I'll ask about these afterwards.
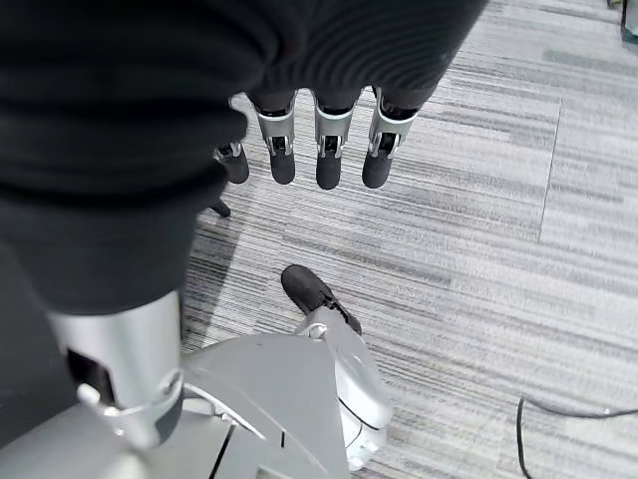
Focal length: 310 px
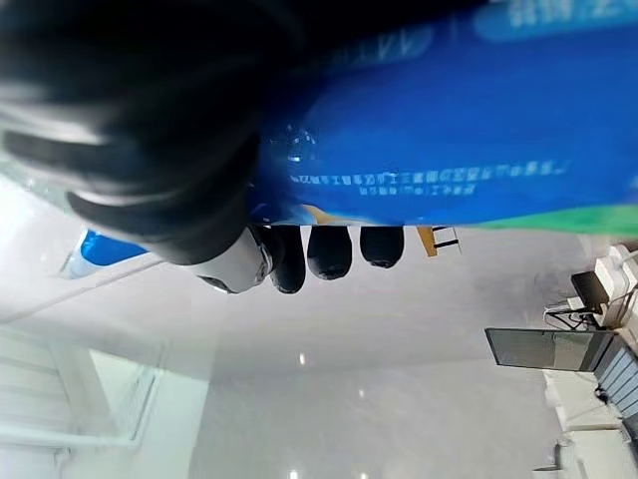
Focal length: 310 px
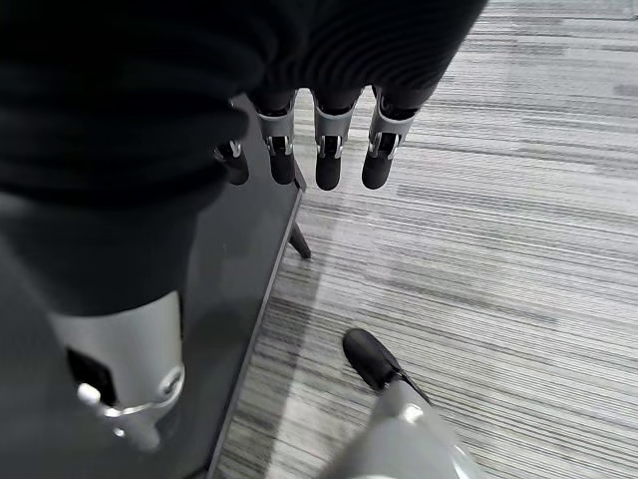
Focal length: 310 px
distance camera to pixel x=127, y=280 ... 0.066 m.
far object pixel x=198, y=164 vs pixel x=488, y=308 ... Pixel x=488, y=308.
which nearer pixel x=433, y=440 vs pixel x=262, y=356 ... Pixel x=433, y=440.
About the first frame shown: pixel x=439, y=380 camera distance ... 0.540 m.
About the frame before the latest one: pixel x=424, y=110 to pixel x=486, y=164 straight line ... 0.018 m.
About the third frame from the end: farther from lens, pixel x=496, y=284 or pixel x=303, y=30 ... Pixel x=496, y=284.
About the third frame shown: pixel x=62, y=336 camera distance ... 0.075 m.
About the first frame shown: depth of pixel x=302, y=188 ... 0.640 m.
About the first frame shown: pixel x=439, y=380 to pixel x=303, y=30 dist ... 0.590 m.
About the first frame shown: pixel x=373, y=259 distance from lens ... 0.593 m.
